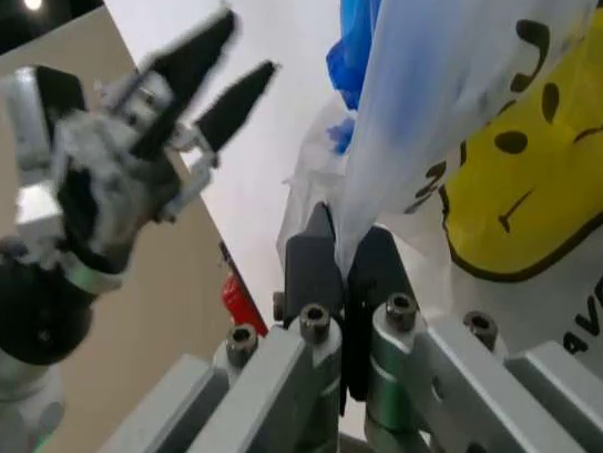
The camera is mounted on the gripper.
**Please tell me the depth of the point at (185, 316) as seen from the camera.**
Around 2.12 metres.

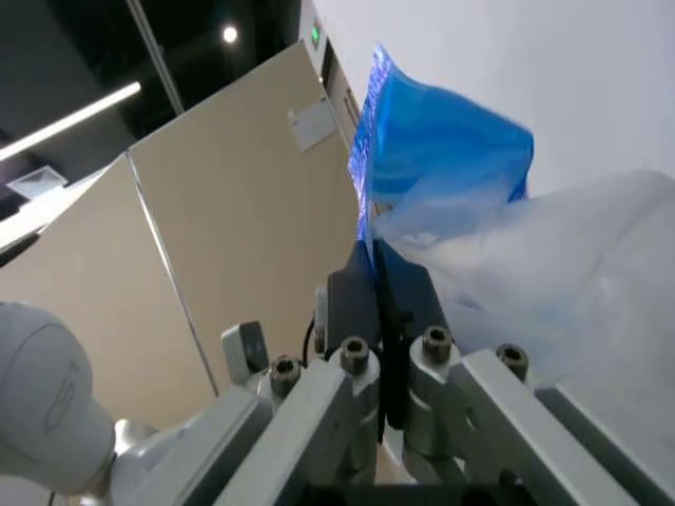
**Please tell me the depth of the point at (132, 387) as seen from the camera.**
Around 2.15 metres.

